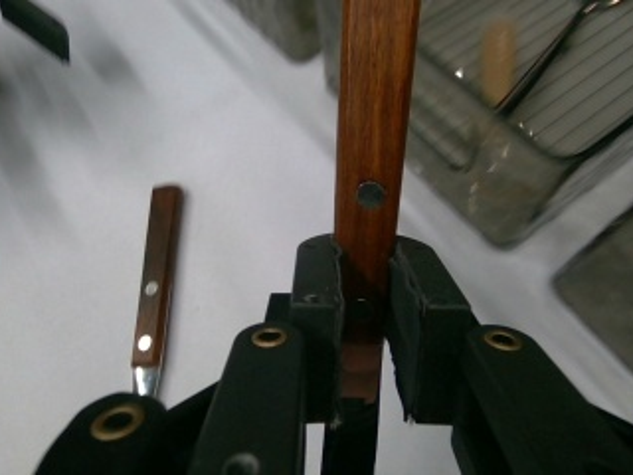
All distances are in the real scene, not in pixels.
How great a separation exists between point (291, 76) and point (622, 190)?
0.196 meters

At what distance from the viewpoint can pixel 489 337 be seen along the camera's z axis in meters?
0.068

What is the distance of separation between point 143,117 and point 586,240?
0.262 meters

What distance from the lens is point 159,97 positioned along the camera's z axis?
0.280 m

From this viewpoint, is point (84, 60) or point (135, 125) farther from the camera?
point (84, 60)

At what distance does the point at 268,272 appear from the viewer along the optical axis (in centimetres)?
21.7

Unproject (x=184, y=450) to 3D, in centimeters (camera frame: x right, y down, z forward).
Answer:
(-1.9, 3.0, 6.1)

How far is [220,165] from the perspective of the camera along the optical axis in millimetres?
250

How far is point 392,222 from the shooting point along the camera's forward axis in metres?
0.087

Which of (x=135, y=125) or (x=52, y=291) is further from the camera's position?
(x=135, y=125)

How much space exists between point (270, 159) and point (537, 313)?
0.159 meters

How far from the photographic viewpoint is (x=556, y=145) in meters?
0.228

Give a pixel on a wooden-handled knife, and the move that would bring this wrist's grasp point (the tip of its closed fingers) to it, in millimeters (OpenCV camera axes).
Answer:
[374,119], offset (1, -28, -34)

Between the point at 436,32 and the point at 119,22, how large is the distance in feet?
0.755

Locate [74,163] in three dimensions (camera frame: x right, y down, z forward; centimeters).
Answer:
(-15.0, -4.6, 26.5)

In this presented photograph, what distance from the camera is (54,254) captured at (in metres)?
0.238

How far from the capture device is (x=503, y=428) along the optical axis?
0.054 m
